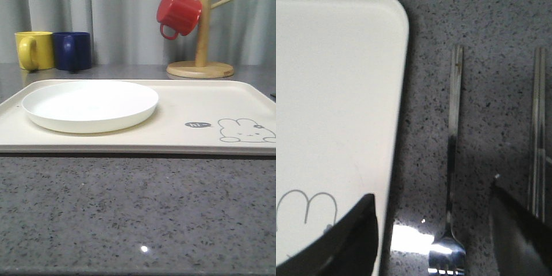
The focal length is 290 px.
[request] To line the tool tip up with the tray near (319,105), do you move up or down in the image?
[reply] Up
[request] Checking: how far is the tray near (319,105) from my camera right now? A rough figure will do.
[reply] ~23cm
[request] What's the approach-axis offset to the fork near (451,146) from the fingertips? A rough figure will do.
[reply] ~10cm
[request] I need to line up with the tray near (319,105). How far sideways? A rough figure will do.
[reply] Left 9cm
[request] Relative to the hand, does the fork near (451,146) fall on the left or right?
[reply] Right
